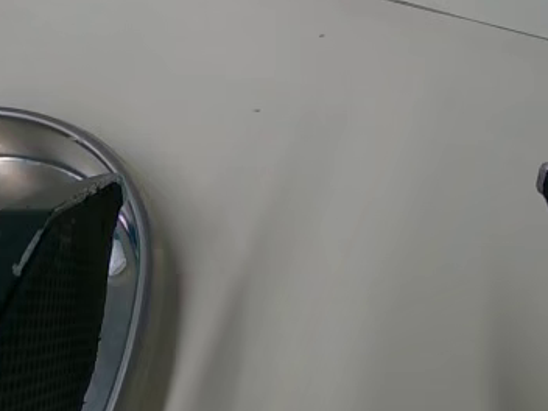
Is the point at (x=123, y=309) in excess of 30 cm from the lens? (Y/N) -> N
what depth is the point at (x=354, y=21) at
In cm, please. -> 26.2 cm
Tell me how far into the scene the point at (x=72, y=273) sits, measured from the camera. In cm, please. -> 8.1 cm
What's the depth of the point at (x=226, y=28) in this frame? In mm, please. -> 256 mm
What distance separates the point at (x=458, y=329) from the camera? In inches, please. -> 7.2 in
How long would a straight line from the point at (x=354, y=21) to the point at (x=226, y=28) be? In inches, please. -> 2.2 in
